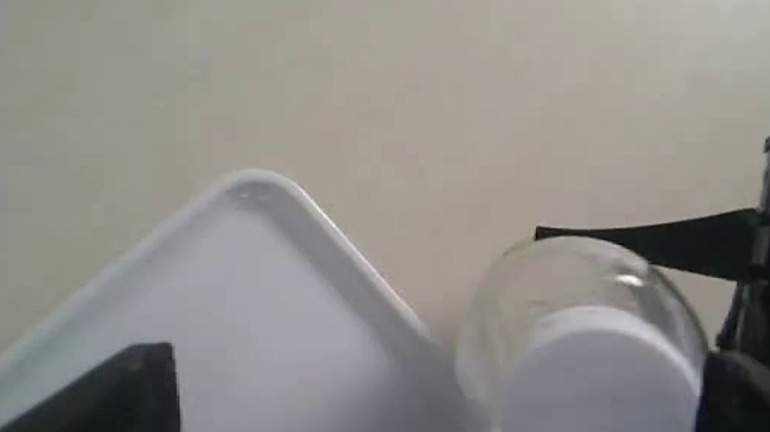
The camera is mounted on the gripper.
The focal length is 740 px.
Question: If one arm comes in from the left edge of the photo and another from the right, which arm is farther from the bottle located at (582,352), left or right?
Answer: left

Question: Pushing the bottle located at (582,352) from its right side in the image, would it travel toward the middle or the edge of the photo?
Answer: the middle

